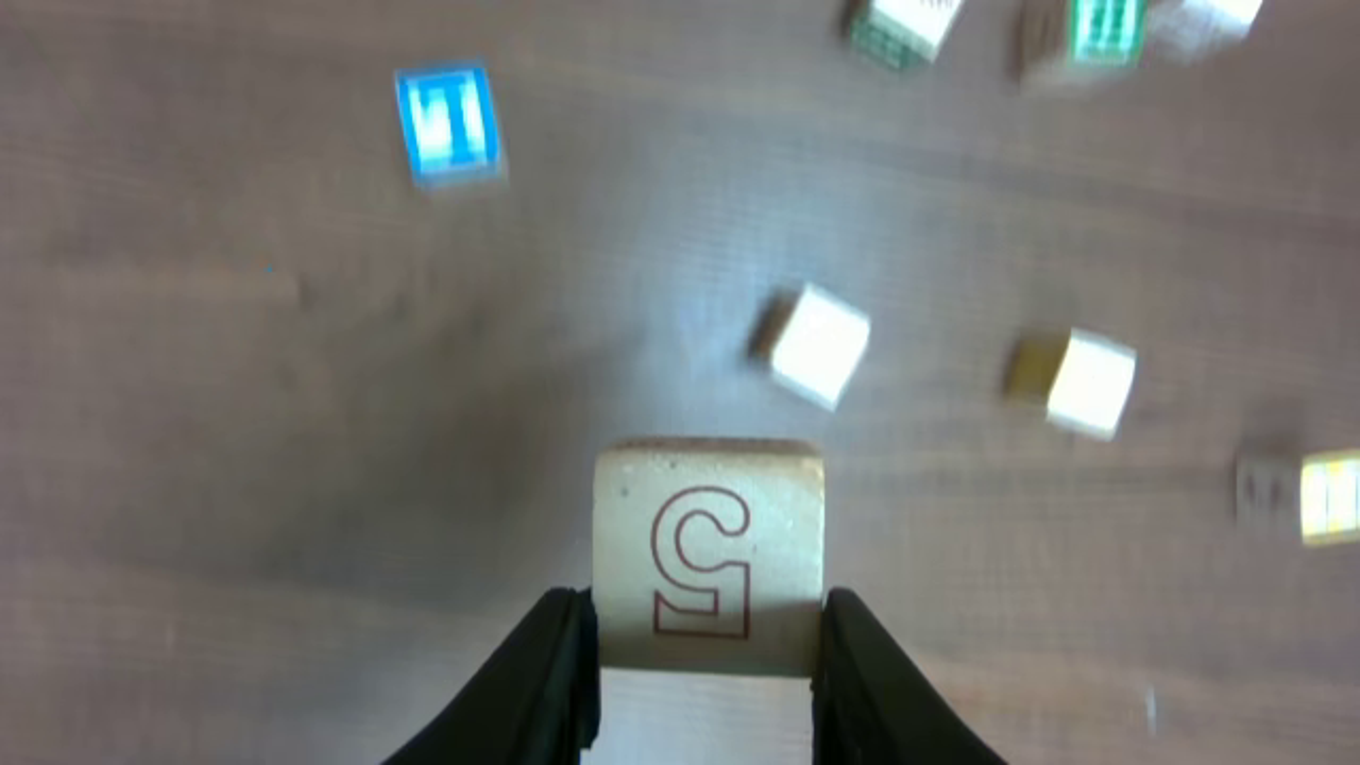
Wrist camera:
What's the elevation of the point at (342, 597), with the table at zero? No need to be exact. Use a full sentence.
Measured up from the table, the point at (342, 597) is at 0 mm.
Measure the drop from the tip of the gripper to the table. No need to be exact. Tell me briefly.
The fingertips are 189 mm off the table.
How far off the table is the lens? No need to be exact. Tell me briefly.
The camera is 281 mm above the table.
